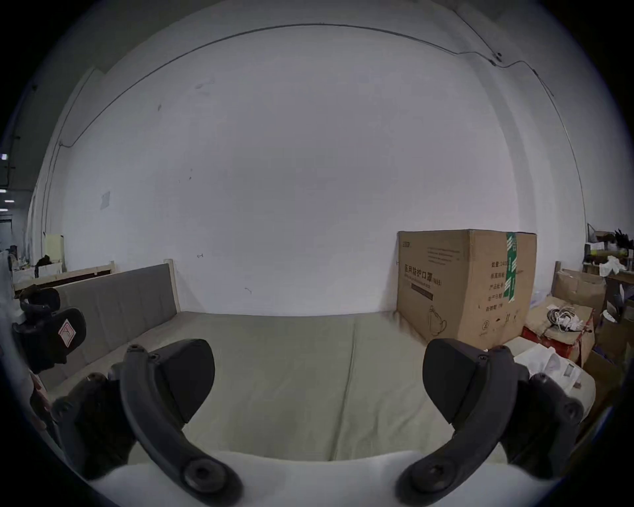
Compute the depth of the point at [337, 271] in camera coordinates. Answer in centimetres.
110.4 centimetres
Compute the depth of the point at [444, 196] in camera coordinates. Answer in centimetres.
105.3 centimetres
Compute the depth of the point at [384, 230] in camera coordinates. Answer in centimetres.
108.4 centimetres
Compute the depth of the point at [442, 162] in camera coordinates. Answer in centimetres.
102.4 centimetres
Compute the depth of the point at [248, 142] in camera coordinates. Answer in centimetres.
102.7 centimetres
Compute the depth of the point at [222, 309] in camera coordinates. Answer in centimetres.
112.3 centimetres
